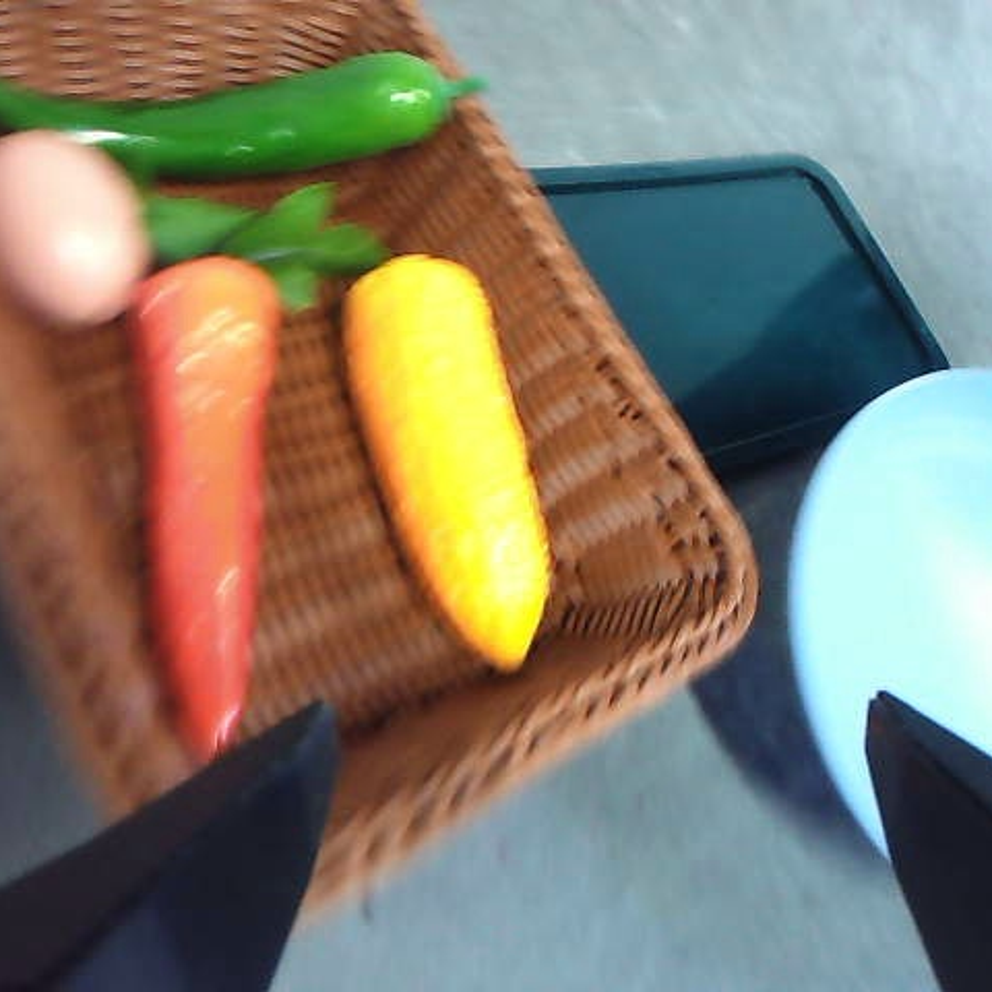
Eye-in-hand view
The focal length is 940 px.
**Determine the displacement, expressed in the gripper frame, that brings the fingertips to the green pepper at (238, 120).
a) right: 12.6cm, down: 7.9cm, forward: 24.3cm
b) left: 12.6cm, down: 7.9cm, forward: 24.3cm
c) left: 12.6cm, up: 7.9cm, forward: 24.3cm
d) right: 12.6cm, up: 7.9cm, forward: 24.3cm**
c

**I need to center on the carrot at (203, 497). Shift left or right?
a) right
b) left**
b

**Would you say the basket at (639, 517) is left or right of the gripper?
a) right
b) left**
a

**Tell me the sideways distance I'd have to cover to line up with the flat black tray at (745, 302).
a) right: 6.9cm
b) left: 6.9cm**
a

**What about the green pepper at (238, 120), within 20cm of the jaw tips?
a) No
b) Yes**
a

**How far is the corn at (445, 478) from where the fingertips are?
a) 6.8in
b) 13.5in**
a

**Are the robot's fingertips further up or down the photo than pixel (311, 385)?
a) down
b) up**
a

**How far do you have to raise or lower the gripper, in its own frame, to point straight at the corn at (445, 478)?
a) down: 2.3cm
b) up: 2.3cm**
a

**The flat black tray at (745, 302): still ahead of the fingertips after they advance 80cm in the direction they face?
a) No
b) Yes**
a

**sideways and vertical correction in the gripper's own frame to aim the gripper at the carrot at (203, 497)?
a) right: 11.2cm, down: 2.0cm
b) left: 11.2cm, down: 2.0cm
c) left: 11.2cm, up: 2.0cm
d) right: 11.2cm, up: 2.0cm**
b

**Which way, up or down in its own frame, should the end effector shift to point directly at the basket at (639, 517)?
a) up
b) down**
b

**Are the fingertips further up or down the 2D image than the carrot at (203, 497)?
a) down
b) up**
a

